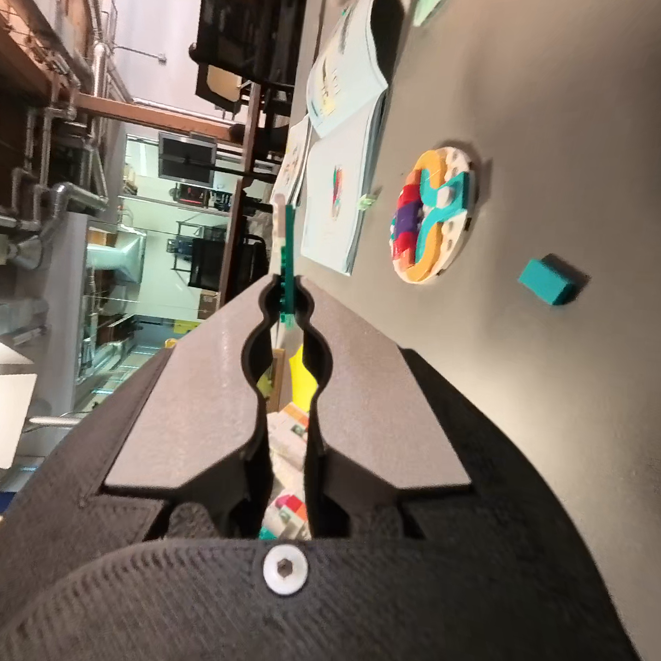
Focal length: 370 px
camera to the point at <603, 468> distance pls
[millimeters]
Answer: 102 mm.
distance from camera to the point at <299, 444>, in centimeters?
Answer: 27.6 cm.
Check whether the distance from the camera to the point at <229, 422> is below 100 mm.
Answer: Yep.
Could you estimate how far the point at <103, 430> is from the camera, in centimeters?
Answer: 7.0 cm.
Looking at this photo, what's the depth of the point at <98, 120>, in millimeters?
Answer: 4458 mm.
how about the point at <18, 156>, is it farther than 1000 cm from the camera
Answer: Nope.
